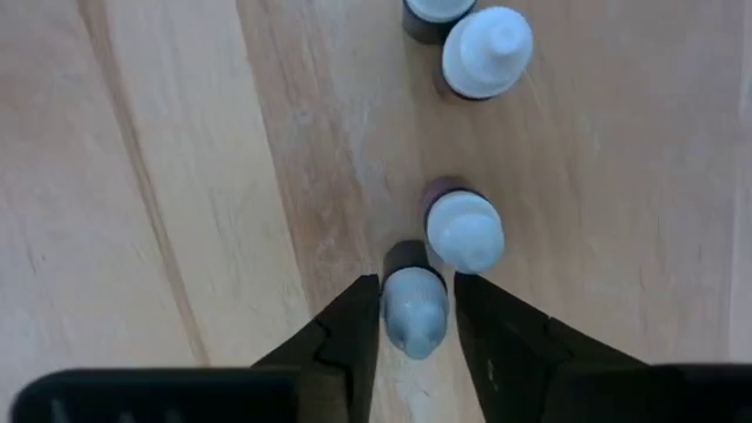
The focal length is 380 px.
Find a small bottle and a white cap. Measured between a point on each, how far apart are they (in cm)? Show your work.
Small bottle: at (424, 21), depth ≈ 8.5 cm
White cap: at (487, 54), depth ≈ 7.0 cm
Difference across the image ≈ 1.7 cm
Depth difference = 8.5 - 7.0 = 1.5 cm
Distance = √(difference across the image² + depth difference²) = √(1.7² + 1.5²) = 2.3 cm
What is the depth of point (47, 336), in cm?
14.2
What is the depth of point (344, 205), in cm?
12.3
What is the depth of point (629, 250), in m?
0.122
